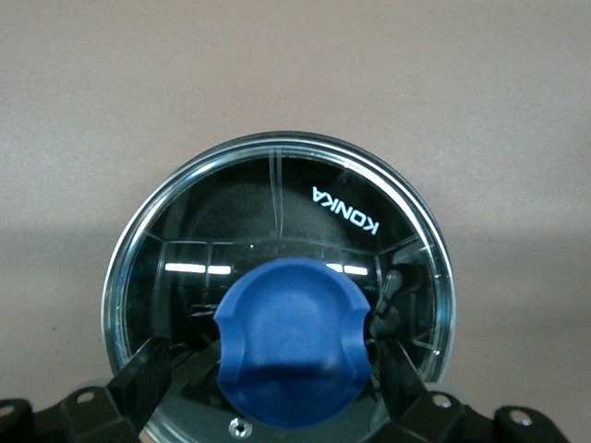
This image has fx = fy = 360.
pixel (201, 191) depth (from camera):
6.9 inches.
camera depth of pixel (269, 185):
6.9 inches.
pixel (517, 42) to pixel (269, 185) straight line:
9.0 inches.
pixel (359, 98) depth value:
10.1 inches.
